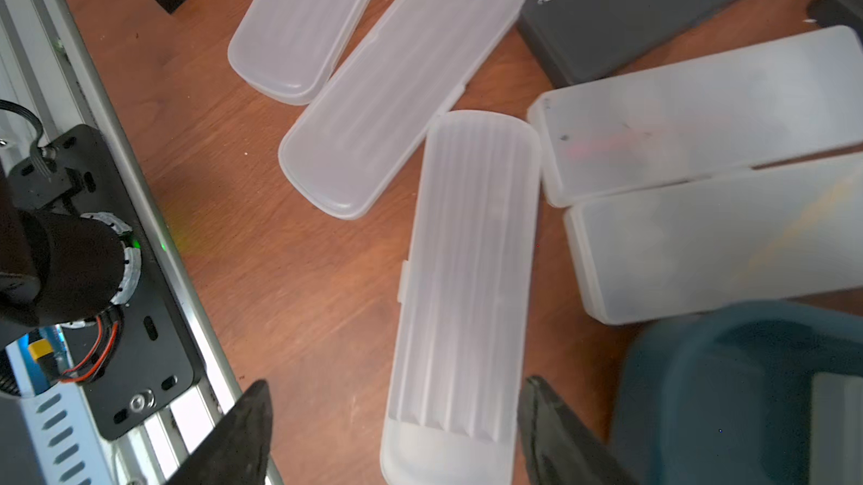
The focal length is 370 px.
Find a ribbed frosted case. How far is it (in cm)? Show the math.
Position in the image: (467, 268)
Opposite edges: (401, 305), (527, 319)
Apparent size = √((527 - 401)² + (319 - 305)²) = 127 px
True size ≈ 7.8 cm
Depth = focal length × true size / apparent size = 370 × 7.8 / 127 = 22.7 cm
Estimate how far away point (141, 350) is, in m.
0.237
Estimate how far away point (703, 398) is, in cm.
21.4
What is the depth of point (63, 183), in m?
0.255
